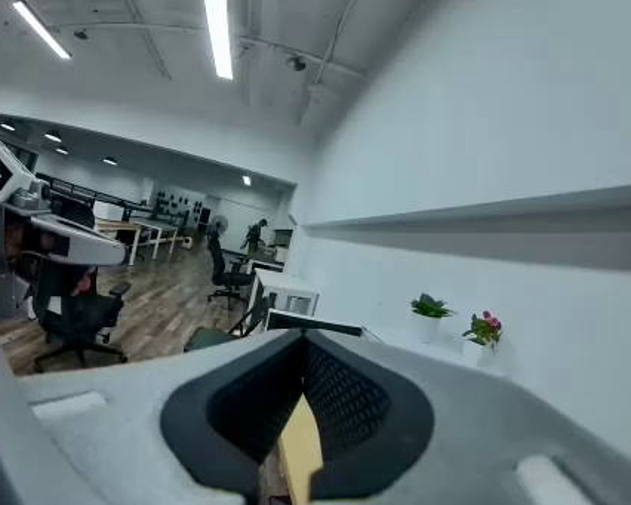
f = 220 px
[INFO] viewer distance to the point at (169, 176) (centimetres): 428.1
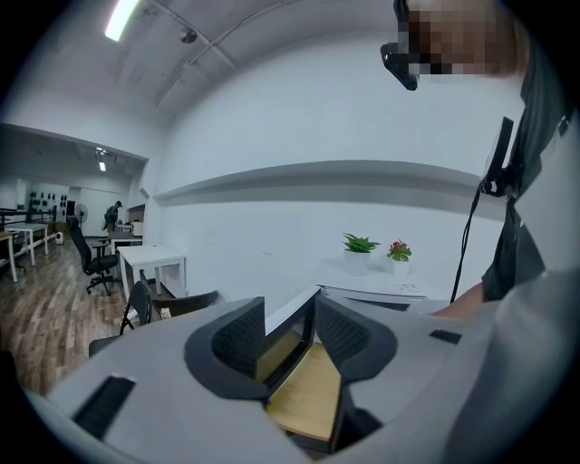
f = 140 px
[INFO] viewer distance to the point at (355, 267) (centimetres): 50.1
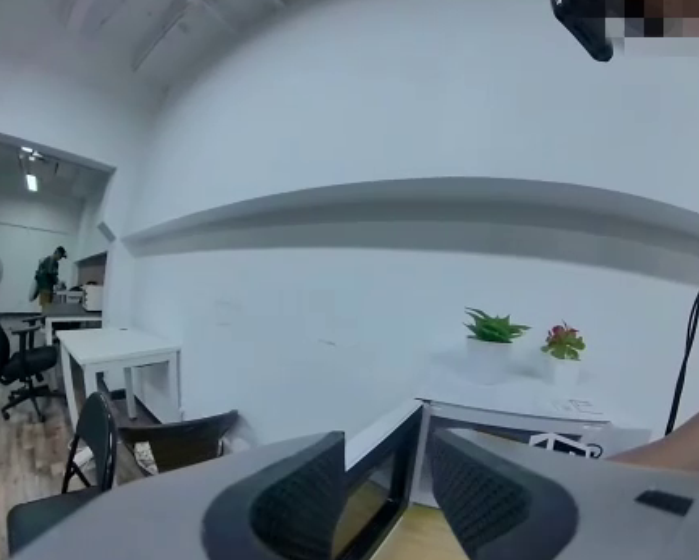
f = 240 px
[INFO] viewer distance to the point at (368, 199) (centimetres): 82.0
